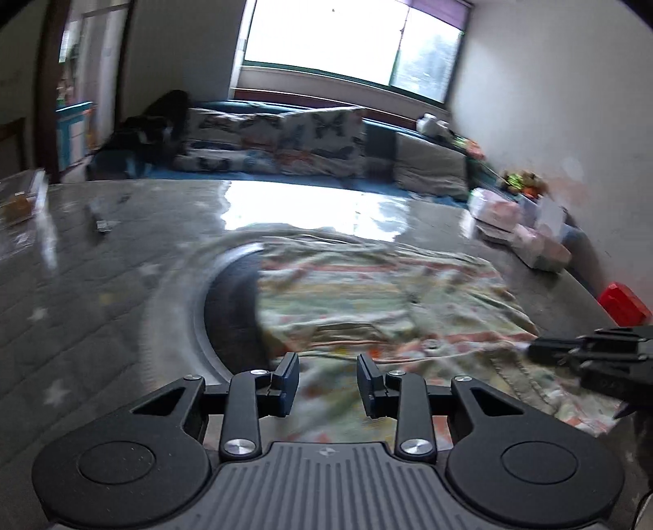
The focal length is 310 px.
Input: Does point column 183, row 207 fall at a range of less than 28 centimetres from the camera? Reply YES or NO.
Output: NO
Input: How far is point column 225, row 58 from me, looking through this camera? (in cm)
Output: around 144.3 centimetres
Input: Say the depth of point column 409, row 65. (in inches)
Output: around 89.8 inches
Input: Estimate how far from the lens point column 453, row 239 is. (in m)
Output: around 0.496 metres
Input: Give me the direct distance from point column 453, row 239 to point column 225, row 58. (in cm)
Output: around 188.9 centimetres
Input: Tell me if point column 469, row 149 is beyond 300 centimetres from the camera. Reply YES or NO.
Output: NO
